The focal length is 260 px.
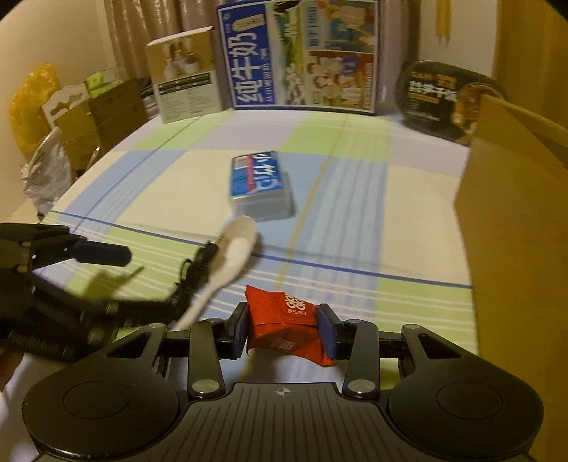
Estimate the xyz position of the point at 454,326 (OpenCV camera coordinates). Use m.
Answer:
(0.125, 0.059, 0.159)

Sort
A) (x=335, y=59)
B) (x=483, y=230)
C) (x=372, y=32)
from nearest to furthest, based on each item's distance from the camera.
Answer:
(x=483, y=230), (x=372, y=32), (x=335, y=59)

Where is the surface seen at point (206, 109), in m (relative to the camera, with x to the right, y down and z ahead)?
(-0.154, -0.275, 0.472)

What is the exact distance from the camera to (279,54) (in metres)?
0.372

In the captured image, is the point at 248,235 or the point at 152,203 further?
the point at 152,203

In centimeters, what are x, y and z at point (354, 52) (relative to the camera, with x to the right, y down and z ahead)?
(11.6, -31.5, 33.8)

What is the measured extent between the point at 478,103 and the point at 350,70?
0.222 metres

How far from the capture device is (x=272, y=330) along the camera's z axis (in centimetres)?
12.3

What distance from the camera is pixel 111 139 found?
2.975 ft

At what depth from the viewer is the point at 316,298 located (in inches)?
7.43

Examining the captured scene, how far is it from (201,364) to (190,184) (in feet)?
0.910

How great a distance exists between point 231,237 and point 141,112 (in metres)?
1.278

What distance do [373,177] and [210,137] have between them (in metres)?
0.268

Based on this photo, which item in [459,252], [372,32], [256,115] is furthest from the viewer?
[256,115]

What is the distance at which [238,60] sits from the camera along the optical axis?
393mm

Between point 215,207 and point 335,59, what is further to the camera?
point 335,59

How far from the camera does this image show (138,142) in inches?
16.85

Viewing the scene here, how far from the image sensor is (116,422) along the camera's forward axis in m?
0.038

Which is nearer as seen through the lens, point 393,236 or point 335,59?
point 393,236

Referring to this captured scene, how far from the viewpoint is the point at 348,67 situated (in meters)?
0.362

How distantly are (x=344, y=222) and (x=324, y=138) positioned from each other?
0.584 ft

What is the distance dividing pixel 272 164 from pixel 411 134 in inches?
10.20

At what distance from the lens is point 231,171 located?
0.846ft
